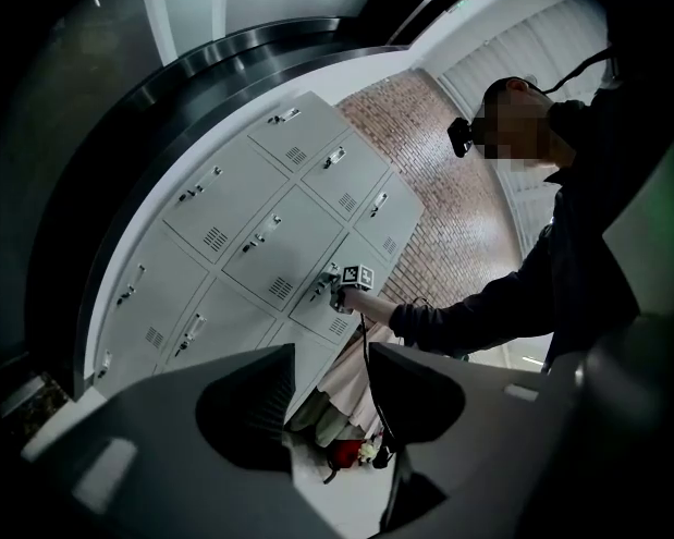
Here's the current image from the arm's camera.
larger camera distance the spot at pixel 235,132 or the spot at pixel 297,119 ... The spot at pixel 297,119
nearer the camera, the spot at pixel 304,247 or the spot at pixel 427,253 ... The spot at pixel 304,247
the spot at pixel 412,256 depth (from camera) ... 56.1 inches
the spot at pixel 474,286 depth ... 80.2 inches
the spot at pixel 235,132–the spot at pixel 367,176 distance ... 23.6 inches
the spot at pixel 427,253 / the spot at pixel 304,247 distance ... 53.8 inches
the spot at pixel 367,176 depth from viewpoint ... 28.0 inches
